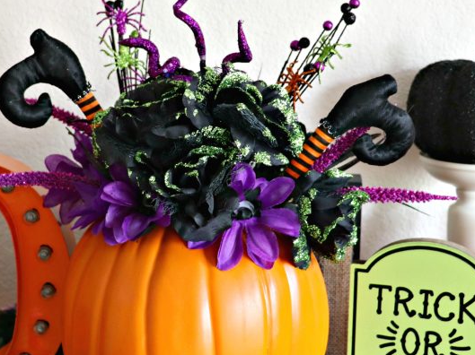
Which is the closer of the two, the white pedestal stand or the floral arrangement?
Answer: The floral arrangement.
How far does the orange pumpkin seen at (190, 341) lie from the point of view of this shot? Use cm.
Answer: Roughly 94.1 cm.
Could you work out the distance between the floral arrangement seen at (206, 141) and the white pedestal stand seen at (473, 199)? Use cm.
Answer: Roughly 35.8 cm.
